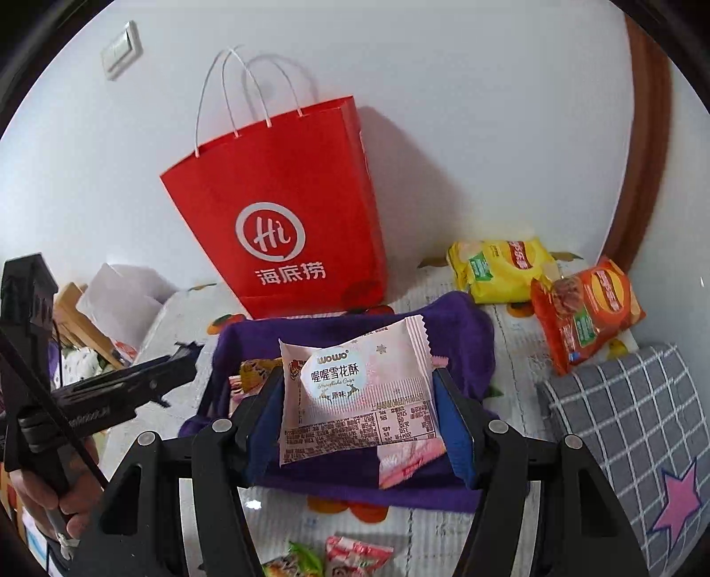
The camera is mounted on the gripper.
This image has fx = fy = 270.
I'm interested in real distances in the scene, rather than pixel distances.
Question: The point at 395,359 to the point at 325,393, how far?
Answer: 3.3cm

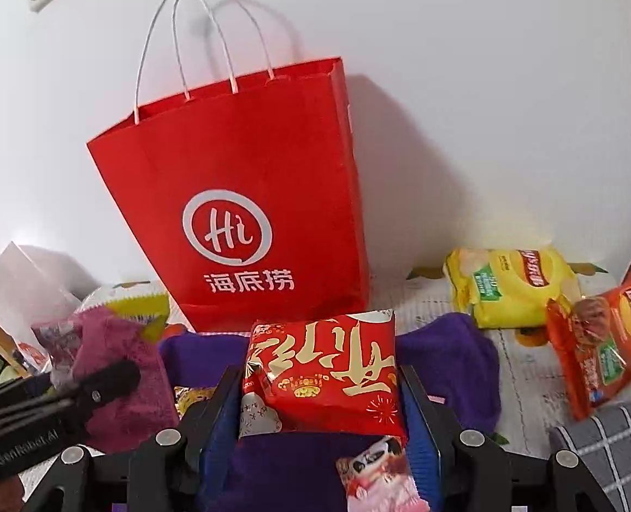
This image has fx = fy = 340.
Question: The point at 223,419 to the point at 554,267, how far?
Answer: 39.3cm

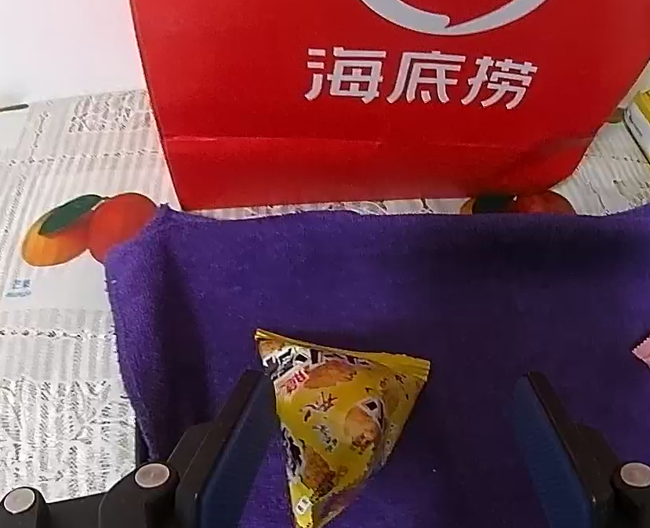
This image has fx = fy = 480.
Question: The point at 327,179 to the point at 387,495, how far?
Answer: 14.7cm

